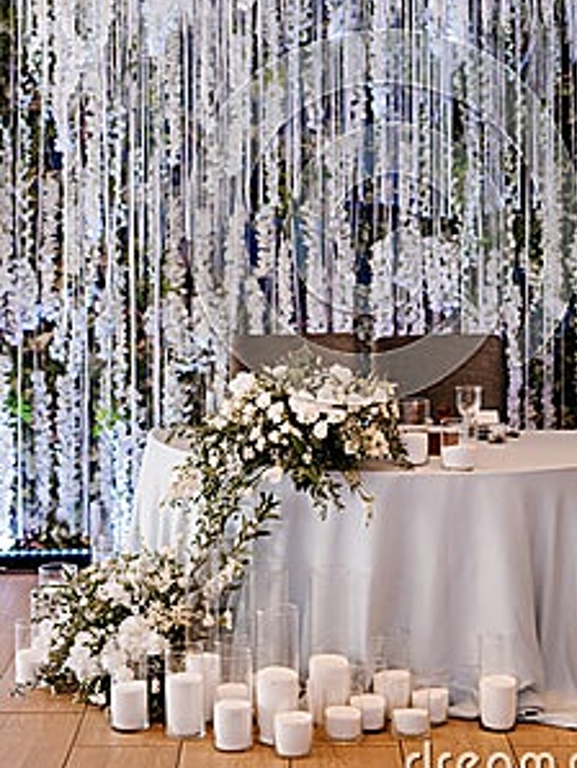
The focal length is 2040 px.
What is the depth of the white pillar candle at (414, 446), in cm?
479.3
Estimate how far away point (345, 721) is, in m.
4.520
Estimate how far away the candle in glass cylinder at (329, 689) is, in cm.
458.6
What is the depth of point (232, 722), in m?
4.461
